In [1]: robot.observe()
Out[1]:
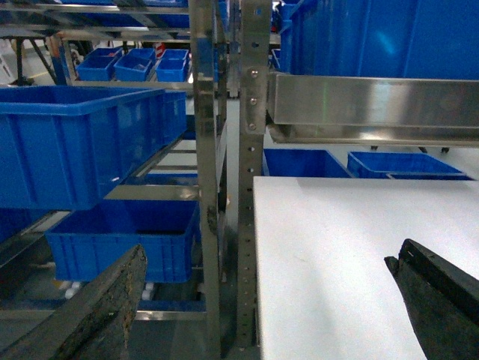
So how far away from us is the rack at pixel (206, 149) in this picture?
approximately 24 inches
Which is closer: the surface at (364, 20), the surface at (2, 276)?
the surface at (364, 20)
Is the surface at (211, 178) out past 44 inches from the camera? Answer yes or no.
no
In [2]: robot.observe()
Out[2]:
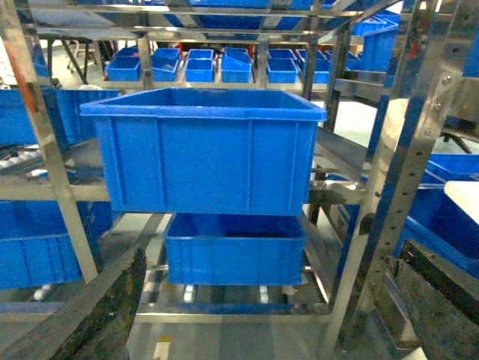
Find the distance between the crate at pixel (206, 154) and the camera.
approximately 18 inches
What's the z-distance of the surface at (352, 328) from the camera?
approximately 36 inches
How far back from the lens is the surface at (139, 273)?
approximately 4 inches
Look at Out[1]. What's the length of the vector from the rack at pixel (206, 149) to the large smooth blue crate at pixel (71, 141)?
approximately 9 inches
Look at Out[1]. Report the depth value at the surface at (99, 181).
approximately 21 inches
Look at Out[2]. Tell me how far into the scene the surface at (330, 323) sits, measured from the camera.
approximately 35 inches
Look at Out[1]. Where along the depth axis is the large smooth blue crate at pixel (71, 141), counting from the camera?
approximately 18 inches
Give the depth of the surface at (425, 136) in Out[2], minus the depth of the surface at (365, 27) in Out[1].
8 inches
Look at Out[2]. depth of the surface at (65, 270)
approximately 35 inches
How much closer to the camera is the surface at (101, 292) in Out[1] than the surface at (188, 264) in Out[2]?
32 inches
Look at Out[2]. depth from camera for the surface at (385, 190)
approximately 27 inches
